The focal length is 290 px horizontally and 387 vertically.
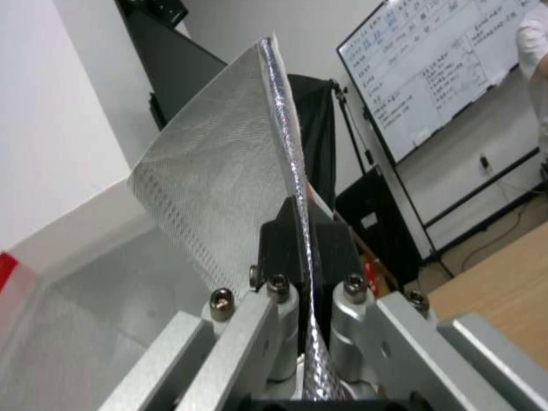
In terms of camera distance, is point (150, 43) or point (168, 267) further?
point (150, 43)

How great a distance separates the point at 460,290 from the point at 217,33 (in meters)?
2.777

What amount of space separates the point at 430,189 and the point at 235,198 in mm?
2746

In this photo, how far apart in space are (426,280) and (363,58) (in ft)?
4.957

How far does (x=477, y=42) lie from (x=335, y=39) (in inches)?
42.91

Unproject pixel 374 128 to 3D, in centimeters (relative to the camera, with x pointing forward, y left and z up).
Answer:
(232.5, -82.2, 47.2)

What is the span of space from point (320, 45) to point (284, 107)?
2707mm

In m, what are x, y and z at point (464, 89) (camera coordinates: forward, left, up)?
(2.134, -1.445, 0.660)

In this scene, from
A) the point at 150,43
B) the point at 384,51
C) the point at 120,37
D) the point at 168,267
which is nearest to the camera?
the point at 168,267

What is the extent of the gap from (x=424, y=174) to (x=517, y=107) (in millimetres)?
788

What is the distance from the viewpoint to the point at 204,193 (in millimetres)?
194

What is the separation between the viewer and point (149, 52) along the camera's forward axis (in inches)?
33.39

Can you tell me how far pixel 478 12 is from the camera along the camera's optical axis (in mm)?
2046

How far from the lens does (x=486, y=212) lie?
7.990 feet

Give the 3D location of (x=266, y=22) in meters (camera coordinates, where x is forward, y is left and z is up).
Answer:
(2.681, 0.072, 1.293)

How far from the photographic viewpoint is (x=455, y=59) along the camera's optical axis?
212.0cm

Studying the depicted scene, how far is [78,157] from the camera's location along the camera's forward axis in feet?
2.996

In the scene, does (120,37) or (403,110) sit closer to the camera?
(120,37)

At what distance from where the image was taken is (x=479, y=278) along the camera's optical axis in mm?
602

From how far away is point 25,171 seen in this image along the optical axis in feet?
3.149

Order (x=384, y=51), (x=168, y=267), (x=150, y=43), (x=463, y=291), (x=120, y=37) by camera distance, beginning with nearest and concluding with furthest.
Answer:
(x=168, y=267) < (x=463, y=291) < (x=150, y=43) < (x=120, y=37) < (x=384, y=51)

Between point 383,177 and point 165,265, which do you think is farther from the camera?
point 383,177

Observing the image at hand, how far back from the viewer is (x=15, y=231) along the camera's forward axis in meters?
0.995
